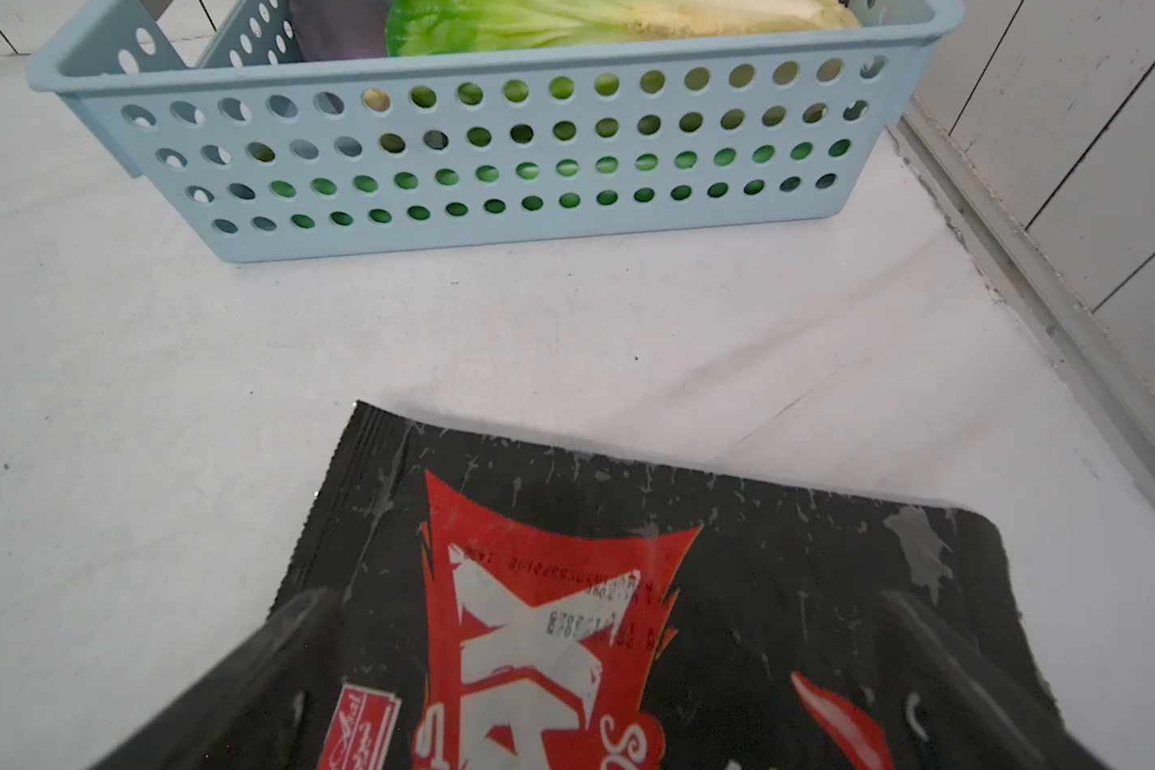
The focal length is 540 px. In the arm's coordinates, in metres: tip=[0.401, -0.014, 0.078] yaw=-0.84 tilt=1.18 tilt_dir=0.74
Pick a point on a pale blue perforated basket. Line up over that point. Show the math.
Pale blue perforated basket: pixel (507, 164)
Going straight down, the gripper lands at: (610, 673)
Offset right in the picture ≈ -0.038 m
Offset up in the picture ≈ 0.142 m
Picture right, in the arm's axes = (cos(yaw), sin(yaw)) = (cos(-0.84), sin(-0.84)) = (0.667, -0.745)
Picture up, in the arm's axes = (-sin(yaw), cos(yaw)) = (0.745, 0.667)
Move = offset right · picture right + offset up · picture up = -0.038 · (0.667, -0.745) + 0.142 · (0.745, 0.667) = (0.080, 0.123) m
Target = tip + move = (0.401, -0.014) + (0.080, 0.123) = (0.481, 0.109) m
Distance to move = √(0.080² + 0.123²) = 0.147 m
Lined up before the move (within 0.02 m)? 0.147 ≥ 0.02, so no
